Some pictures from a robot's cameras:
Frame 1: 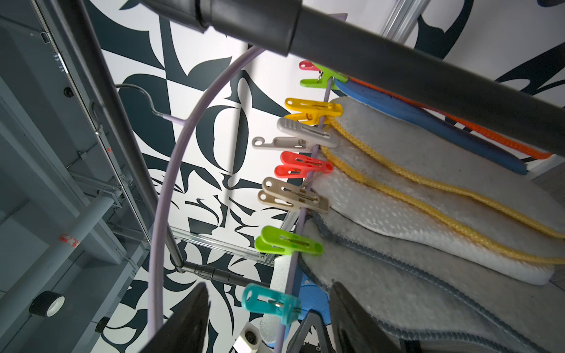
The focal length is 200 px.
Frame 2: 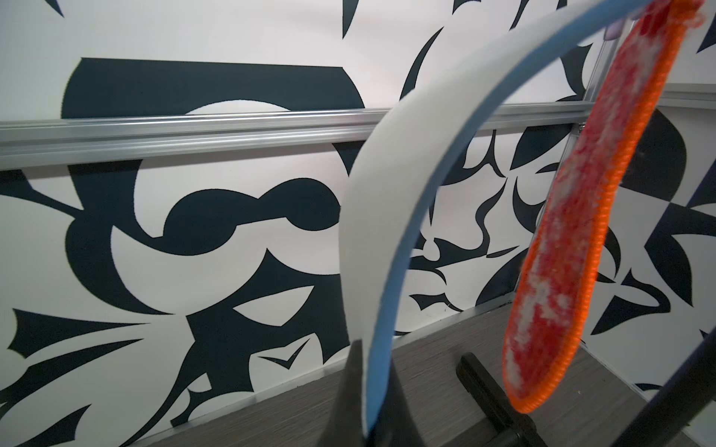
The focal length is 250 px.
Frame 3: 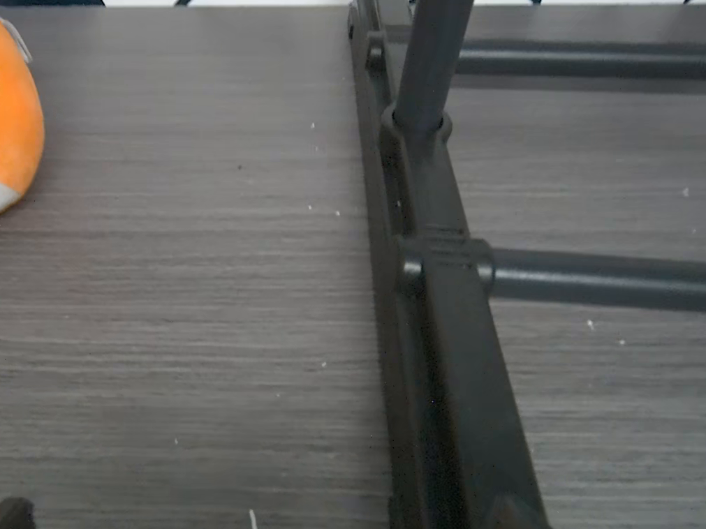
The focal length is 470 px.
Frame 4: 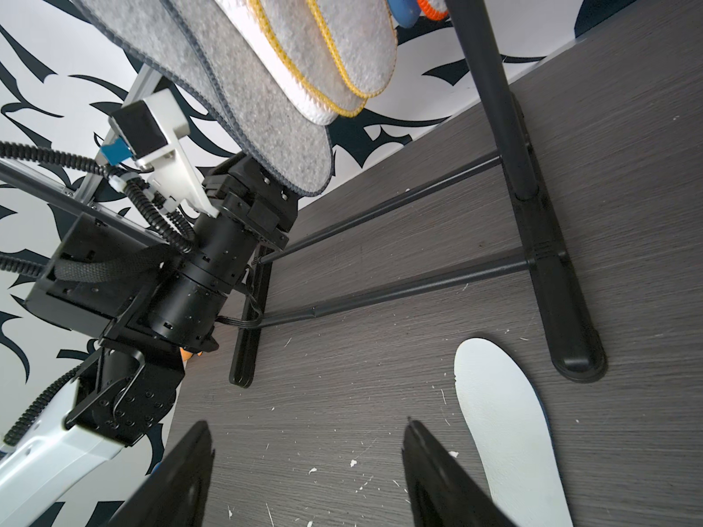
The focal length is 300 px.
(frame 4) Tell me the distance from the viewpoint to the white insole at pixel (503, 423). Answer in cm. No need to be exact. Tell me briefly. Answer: Looks like 33 cm.
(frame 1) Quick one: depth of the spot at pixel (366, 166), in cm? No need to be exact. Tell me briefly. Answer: The camera is 17 cm from the spot at pixel (366, 166).
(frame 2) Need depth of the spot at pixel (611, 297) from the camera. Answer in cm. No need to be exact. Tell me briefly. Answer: I'd estimate 50 cm.
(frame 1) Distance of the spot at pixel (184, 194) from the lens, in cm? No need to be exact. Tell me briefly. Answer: 72 cm.
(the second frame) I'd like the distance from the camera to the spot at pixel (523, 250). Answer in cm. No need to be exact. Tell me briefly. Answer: Estimated at 61 cm.
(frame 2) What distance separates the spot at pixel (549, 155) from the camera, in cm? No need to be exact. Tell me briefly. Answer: That's 50 cm.
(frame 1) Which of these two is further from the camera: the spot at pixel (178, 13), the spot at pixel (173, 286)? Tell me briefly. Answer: That's the spot at pixel (173, 286).
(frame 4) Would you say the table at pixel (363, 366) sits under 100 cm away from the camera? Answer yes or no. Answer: Yes
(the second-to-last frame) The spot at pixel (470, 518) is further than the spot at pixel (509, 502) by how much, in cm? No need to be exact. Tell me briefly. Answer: About 3 cm further away.
